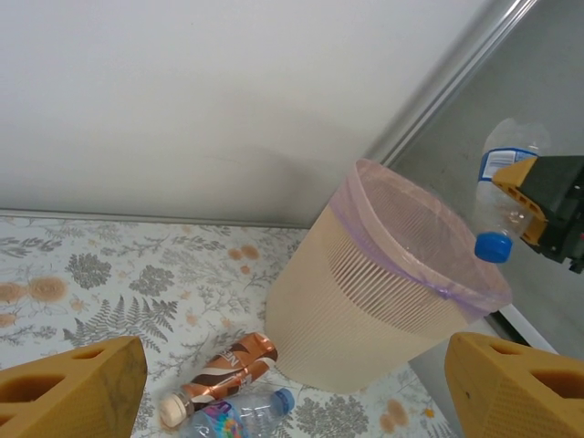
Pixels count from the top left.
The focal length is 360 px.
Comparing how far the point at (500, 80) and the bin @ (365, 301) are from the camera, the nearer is the bin @ (365, 301).
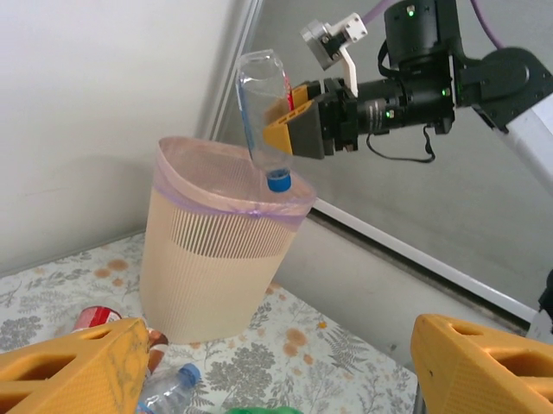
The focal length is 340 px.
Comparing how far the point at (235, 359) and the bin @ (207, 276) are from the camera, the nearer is the bin @ (207, 276).
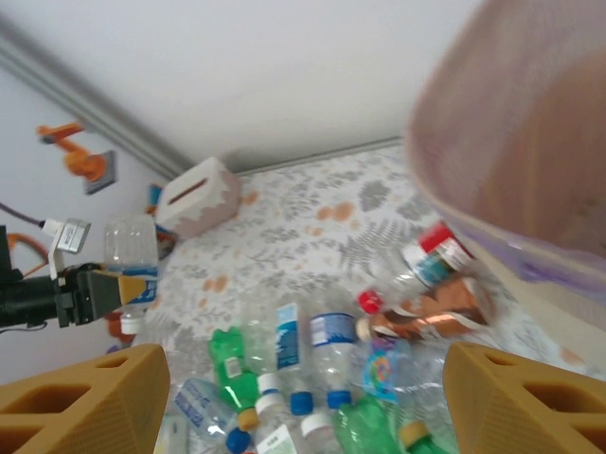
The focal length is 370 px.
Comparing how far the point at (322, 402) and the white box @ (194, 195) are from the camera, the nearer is the point at (322, 402).
